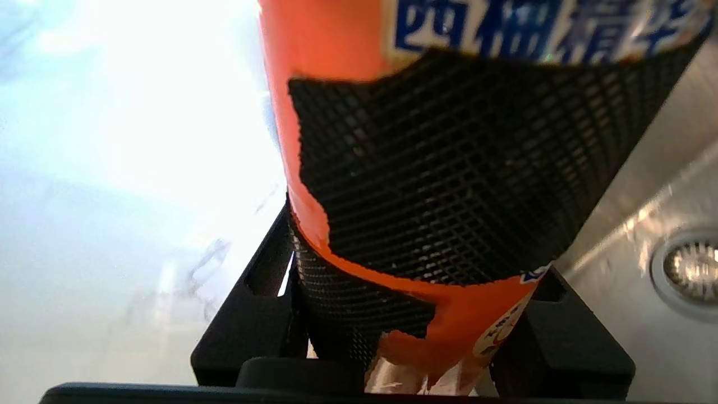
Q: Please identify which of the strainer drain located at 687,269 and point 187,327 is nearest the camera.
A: the strainer drain located at 687,269
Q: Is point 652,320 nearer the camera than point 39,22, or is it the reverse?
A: point 39,22
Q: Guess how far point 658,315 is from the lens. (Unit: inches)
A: 18.9 inches
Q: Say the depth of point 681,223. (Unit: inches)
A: 18.8 inches
